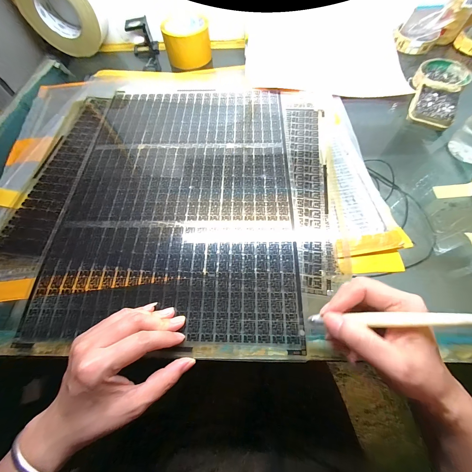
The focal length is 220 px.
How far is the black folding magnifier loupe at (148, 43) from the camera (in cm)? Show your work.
Endpoints: (134, 18), (155, 71)
Physical span ≈ 13.1 cm
Apparent span = √((155 − 134)² + (71 − 18)²) = 57 px
Depth = focal length × physical span ÷ apparent span = 220 × 13.1 ÷ 57 = 50.6 cm
